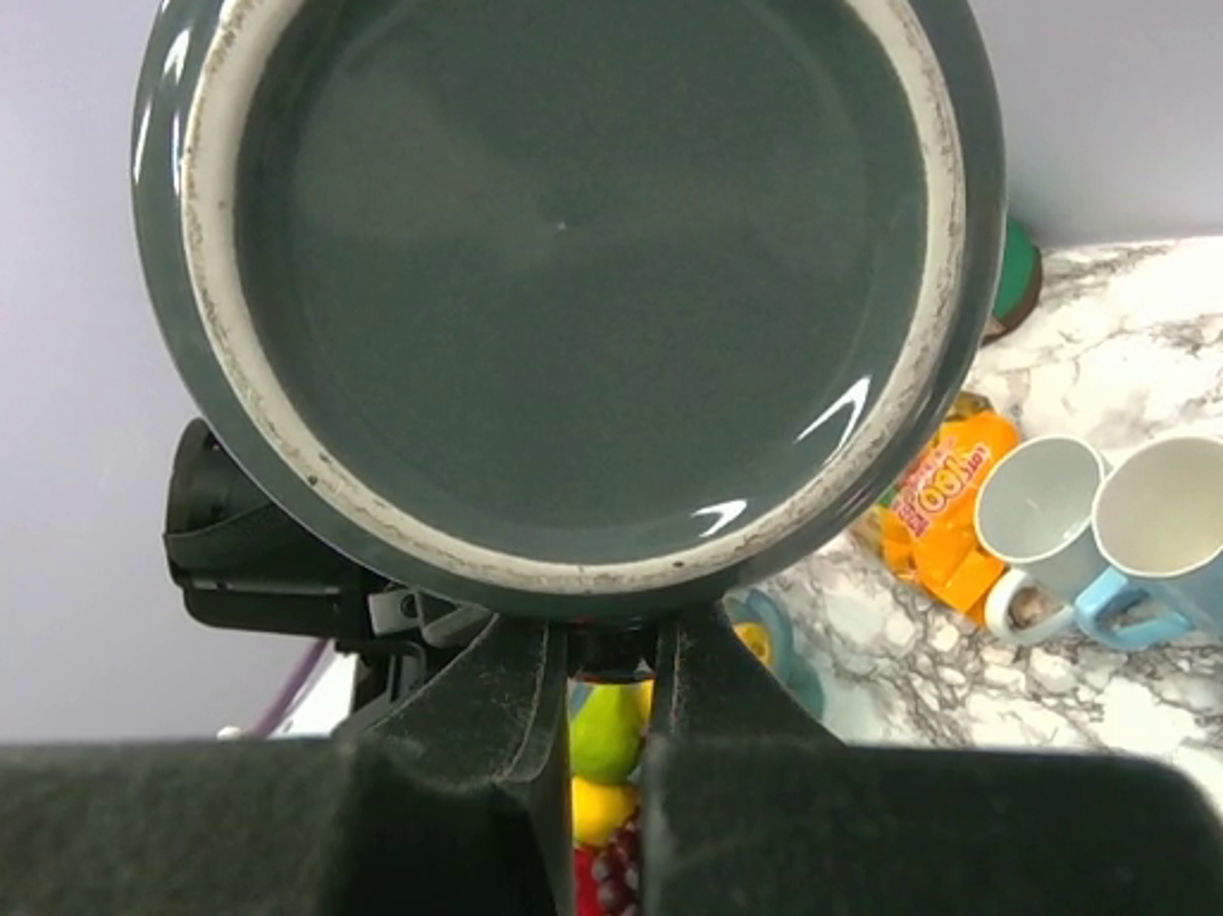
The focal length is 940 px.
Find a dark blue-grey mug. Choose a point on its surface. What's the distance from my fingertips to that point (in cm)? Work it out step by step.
Where the fingertips would meet: at (628, 570), depth ≈ 14.9 cm
Dark blue-grey mug: at (573, 196), depth ≈ 9.2 cm
Ahead = object depth - fingertip depth = 9.2 - 14.9 = -5.7 cm
Right of the fingertips ≈ -0.3 cm
Down from the fingertips ≈ -4.4 cm
Straight-line distance = √(ahead² + right² + down²) = √((-5.7)² + (-0.3)² + (-4.4)²) = 7.2 cm
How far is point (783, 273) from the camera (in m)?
0.09
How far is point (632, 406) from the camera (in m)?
0.10
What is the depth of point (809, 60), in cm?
8.7
